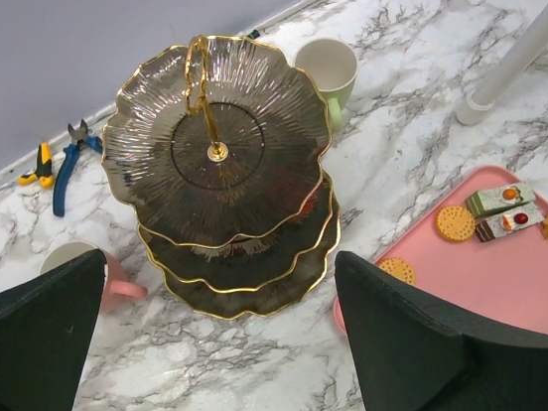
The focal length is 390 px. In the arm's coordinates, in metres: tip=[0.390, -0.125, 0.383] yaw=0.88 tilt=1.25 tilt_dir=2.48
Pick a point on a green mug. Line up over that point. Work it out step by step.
Green mug: pixel (327, 59)
Spot straight below the gripper: (258, 331)
Offset right in the image: about 0.101 m
Offset up in the image: about 0.336 m
Image right, in the arm's axes = (cos(yaw), sin(yaw)) = (cos(0.88), sin(0.88)) = (0.637, 0.771)
Image up, in the arm's axes = (-sin(yaw), cos(yaw)) = (-0.771, 0.637)
Move = offset right * image right + offset up * image up = 0.101 * (0.637, 0.771) + 0.336 * (-0.771, 0.637) = (-0.195, 0.292) m
Goal = tip + move = (0.390, -0.125) + (-0.195, 0.292) = (0.195, 0.167) m
Length of the move = sqrt((-0.195)^2 + 0.292^2) = 0.351 m
Lined up to begin with (within 0.02 m)? 0.351 >= 0.02, so no
